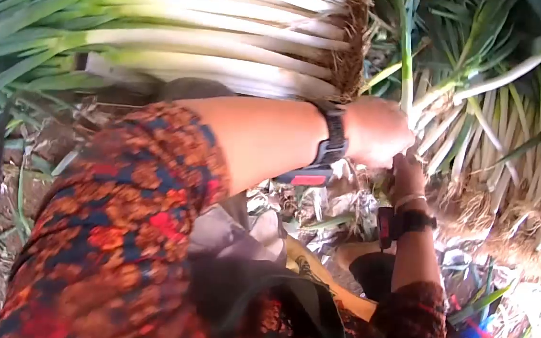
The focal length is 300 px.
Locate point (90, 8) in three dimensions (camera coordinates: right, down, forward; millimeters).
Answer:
(-256, -245, 330)

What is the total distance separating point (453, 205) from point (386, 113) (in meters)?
0.531

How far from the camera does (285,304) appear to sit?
26.3cm

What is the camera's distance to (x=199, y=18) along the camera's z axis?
1.235 ft

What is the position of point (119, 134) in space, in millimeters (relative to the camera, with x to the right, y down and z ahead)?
(-103, -25, 184)

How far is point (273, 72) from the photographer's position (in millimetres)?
412

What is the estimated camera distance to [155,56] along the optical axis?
377mm

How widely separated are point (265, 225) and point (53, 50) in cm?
42.2

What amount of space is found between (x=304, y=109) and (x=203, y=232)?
173 millimetres

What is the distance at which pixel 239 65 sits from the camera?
0.404 metres

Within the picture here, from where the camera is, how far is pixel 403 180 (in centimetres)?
48.9

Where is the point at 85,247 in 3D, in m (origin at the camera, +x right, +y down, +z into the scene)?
(-0.091, 0.039, 0.122)

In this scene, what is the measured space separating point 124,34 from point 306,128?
30.0 cm

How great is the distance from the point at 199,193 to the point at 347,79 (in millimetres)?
286

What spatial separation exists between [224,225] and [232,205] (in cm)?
2.6

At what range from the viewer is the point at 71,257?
0.374 feet

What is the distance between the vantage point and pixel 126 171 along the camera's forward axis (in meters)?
0.167

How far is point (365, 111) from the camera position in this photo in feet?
1.010
